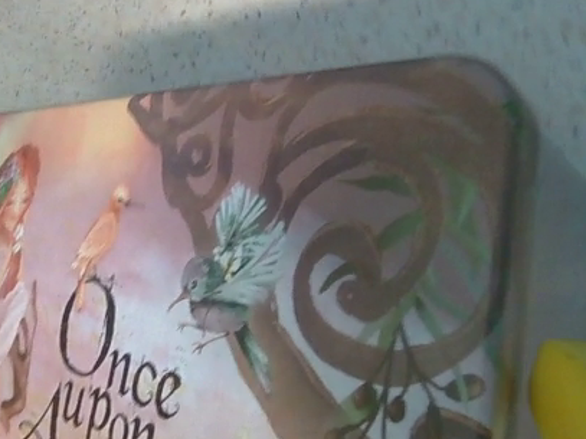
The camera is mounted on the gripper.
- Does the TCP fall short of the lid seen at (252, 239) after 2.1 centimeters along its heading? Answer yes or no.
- yes
